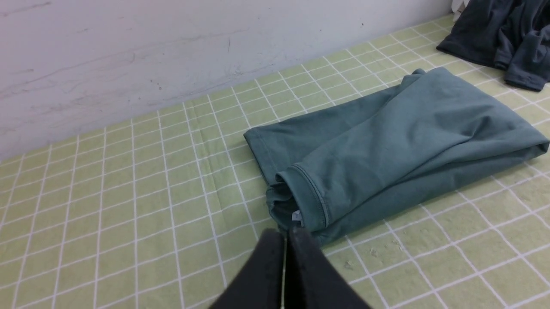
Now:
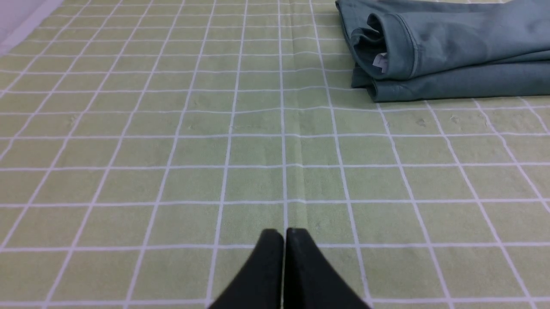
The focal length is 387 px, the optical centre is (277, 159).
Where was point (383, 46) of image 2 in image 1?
[295, 204]
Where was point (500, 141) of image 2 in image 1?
[415, 267]
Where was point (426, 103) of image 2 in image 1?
[347, 238]
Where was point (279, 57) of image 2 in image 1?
[210, 218]
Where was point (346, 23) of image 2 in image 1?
[259, 159]
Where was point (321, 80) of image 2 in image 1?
[252, 238]
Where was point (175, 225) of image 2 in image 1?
out of view
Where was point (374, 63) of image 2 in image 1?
[293, 218]
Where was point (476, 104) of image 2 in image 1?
[388, 227]
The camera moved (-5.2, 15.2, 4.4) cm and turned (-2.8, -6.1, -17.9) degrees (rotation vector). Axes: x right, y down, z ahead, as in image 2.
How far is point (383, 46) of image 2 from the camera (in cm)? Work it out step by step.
Same point in image 1: (295, 204)
Lens distortion: small
With the camera's turn undone = (295, 204) rotated by (2.8, 6.1, 17.9) degrees = (324, 195)
Shift in y = 195 - 46 = 149 px
Pixels from centre = 195 - 159 = 36 px
Depth = (focal length · move down - pixels from centre · move ahead) / shift = (387 · 15.2 - 36 · 4.4) / 149 = (5882.4 - 158.4) / 149 = 5724 / 149 = 38.4 cm
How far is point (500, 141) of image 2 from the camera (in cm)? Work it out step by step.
Same point in image 1: (415, 267)
Lens distortion: small
With the camera's turn undone = (415, 267) rotated by (2.8, 6.1, 17.9) degrees = (421, 295)
Shift in y = 295 - 141 = 154 px
Pixels from centre = 295 - 159 = 136 px
Depth = (focal length · move down - pixels from centre · move ahead) / shift = (387 · 15.2 - 136 · 4.4) / 154 = (5882.4 - 598.4) / 154 = 5284 / 154 = 34.3 cm
